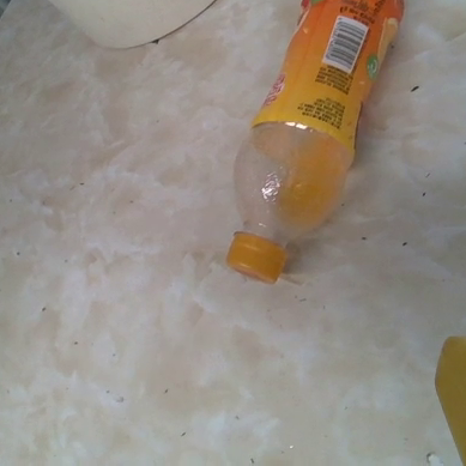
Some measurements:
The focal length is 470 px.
If the robot collected items in top-down order as shown in the photo, which of the label at (351, 16) or the orange bottle at (295, 155) would be collected later?
the orange bottle
Which way, right or left, should you tell someone standing behind the camera and facing the same way to turn so the label at (351, 16) is straight ahead?
right
